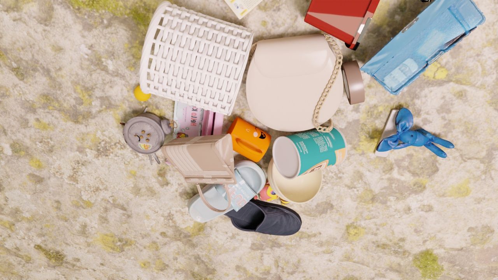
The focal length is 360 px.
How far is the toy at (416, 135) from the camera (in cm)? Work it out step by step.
Opposite edges: (395, 118), (446, 157)
Physical size ≈ 15.2 cm
Apparent size = sqrt((446 - 395)^2 + (157 - 118)^2) = 64 px
Depth = focal length * physical size / apparent size = 360 * 15.2 / 64 = 85.5 cm
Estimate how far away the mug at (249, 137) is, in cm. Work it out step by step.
Opposite edges: (228, 129), (266, 151)
Physical size ≈ 10.7 cm
Apparent size = sqrt((266 - 228)^2 + (151 - 129)^2) = 44 px
Depth = focal length * physical size / apparent size = 360 * 10.7 / 44 = 87.5 cm
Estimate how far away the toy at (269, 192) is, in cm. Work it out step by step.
Opposite edges: (266, 181), (288, 203)
Physical size ≈ 8.7 cm
Apparent size = sqrt((288 - 266)^2 + (203 - 181)^2) = 31 px
Depth = focal length * physical size / apparent size = 360 * 8.7 / 31 = 101.0 cm
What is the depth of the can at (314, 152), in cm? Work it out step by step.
Opposite edges: (273, 160), (346, 144)
Physical size ≈ 17.6 cm
Apparent size = sqrt((346 - 273)^2 + (160 - 144)^2) = 75 px
Depth = focal length * physical size / apparent size = 360 * 17.6 / 75 = 84.5 cm
